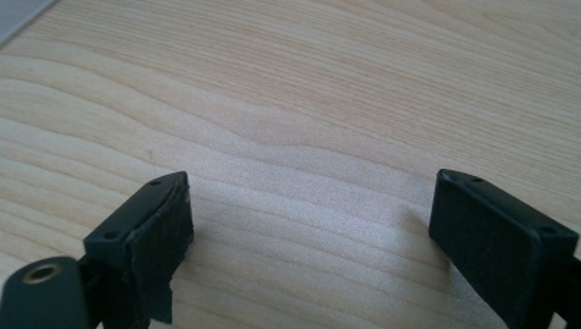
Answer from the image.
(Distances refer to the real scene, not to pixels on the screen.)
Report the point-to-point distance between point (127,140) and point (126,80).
1.3 inches

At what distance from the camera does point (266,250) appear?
3.9 inches

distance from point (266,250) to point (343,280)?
1.0 inches

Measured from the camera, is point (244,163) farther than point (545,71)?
no

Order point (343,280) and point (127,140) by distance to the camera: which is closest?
point (343,280)

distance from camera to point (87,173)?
4.4 inches

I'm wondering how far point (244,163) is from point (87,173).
2.3 inches

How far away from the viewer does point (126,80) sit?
5.3 inches

